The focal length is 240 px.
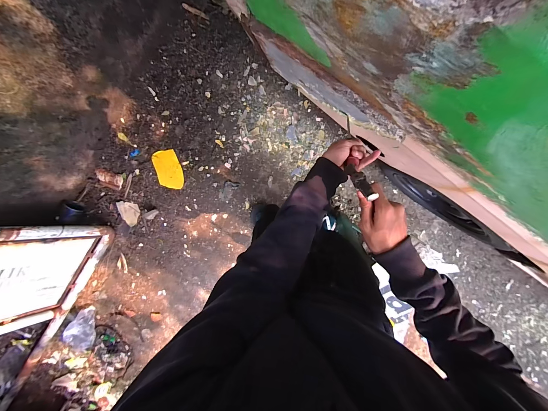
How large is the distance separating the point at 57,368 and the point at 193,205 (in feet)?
4.54

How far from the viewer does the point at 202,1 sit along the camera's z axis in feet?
3.84

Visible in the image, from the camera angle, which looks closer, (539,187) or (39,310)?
(539,187)

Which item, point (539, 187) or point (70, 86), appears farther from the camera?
point (70, 86)

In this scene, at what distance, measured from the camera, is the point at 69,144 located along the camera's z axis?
114.5cm

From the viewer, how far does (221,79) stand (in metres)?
1.23

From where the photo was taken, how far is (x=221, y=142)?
4.156 feet

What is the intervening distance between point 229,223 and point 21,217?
972 millimetres

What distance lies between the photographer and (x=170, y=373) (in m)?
0.22

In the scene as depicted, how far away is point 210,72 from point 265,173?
0.58m

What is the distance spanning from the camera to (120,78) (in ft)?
3.81

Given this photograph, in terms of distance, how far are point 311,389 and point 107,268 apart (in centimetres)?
154.5

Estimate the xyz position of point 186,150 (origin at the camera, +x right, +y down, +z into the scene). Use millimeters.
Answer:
(-472, -296, 1299)

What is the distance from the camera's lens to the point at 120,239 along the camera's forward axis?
1.38 m

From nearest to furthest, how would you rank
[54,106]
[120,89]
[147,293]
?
[54,106] < [120,89] < [147,293]

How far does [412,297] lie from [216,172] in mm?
1101

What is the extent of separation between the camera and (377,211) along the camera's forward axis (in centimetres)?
37.9

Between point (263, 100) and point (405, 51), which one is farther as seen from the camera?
point (263, 100)

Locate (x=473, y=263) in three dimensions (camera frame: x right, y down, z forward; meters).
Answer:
(1.023, 0.296, 1.235)

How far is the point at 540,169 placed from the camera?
27.2 cm

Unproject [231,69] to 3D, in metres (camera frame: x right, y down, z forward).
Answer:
(-0.214, -0.688, 1.214)

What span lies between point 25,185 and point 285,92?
1.28m

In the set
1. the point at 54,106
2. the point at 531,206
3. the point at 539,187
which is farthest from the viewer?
the point at 54,106
